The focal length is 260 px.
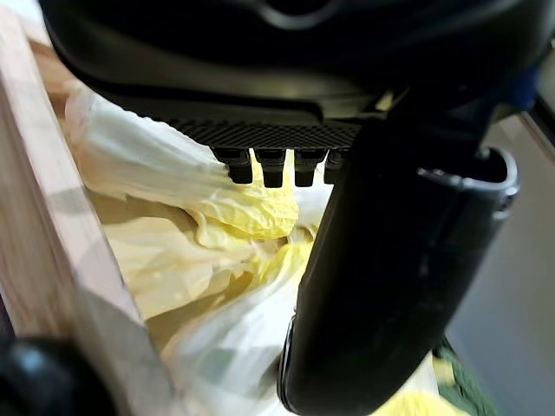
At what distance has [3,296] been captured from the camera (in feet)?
0.363

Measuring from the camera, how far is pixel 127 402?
86 mm

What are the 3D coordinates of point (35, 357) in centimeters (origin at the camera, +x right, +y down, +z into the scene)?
(-8.7, 4.7, 8.7)

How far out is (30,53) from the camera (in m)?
0.113

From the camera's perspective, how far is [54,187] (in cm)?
9.7

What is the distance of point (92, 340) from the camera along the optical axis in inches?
3.54

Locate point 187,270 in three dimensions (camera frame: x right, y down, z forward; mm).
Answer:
(-67, 34, 171)

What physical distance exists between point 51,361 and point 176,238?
9.5cm

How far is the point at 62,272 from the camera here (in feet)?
0.298

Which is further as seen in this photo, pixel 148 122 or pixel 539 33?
pixel 148 122

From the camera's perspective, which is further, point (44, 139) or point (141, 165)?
point (141, 165)

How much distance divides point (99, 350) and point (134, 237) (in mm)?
79

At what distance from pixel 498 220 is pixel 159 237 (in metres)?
0.171

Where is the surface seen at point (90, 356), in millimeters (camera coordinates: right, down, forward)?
(-70, 48, 91)

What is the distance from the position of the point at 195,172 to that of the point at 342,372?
14.2 centimetres

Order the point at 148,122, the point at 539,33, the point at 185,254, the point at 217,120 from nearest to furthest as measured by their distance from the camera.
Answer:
the point at 539,33
the point at 217,120
the point at 148,122
the point at 185,254

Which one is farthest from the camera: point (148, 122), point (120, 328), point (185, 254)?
point (185, 254)

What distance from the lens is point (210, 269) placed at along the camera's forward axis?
0.185 m

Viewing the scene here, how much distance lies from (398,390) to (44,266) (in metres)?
0.127

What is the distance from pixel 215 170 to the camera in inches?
6.98

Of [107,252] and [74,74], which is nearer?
[74,74]

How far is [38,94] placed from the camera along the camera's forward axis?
0.355 ft

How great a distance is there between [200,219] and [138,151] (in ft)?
0.218
